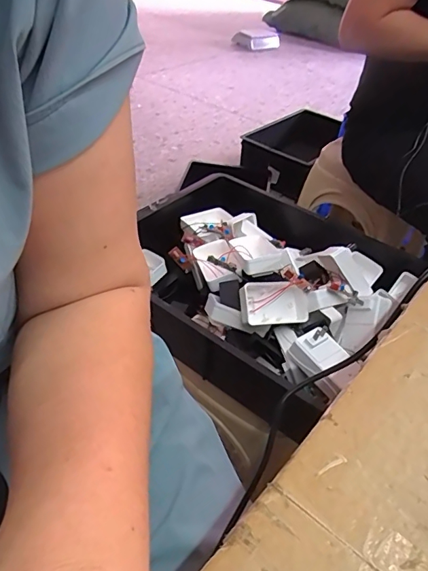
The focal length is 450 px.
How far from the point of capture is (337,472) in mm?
202

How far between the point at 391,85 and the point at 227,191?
15.21 inches

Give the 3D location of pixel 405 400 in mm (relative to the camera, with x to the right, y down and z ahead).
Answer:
(100, 60, 237)

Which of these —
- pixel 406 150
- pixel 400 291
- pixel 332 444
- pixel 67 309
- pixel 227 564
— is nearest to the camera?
pixel 227 564

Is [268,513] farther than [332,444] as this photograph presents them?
No

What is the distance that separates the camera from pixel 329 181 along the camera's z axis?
1.15 m

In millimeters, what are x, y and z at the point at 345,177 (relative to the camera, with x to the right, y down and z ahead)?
(322, -264, 1108)

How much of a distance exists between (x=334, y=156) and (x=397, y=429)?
99.9 centimetres

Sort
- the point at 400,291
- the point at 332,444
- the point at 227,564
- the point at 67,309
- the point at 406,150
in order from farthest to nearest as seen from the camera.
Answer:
the point at 406,150, the point at 400,291, the point at 67,309, the point at 332,444, the point at 227,564

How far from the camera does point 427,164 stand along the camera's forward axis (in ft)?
2.75

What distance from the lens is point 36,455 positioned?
6.82 inches

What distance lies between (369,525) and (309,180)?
1108 millimetres

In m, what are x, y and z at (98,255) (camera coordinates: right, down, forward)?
(-0.060, -0.016, 0.232)

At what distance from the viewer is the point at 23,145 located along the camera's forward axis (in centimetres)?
17.3

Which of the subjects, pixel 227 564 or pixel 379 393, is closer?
pixel 227 564

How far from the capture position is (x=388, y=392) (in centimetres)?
24.0

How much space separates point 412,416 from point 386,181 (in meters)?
0.79

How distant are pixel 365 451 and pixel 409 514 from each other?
0.100ft

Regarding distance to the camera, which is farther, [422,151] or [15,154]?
[422,151]

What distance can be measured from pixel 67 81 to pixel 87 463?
0.486 feet

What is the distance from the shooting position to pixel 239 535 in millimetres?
182

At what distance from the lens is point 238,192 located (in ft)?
2.83

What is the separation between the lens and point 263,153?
1.92m
